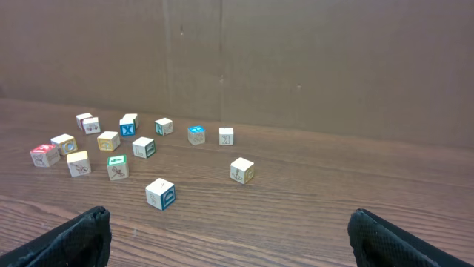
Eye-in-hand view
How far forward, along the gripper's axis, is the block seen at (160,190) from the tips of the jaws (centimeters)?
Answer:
20.6 cm
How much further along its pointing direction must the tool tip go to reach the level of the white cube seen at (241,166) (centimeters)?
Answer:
27.4 cm
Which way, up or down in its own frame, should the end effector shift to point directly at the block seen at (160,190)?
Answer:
down
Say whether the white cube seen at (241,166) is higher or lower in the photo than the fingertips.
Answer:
higher
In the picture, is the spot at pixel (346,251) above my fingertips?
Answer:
no
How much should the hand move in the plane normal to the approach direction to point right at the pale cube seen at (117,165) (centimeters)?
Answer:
left 19.9 cm, down 14.6 cm
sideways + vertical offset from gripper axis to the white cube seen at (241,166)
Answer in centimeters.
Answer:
right 0.9 cm, down 14.9 cm
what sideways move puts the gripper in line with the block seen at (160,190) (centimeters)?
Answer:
left 10.8 cm
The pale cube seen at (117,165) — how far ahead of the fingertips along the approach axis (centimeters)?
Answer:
26.9 cm
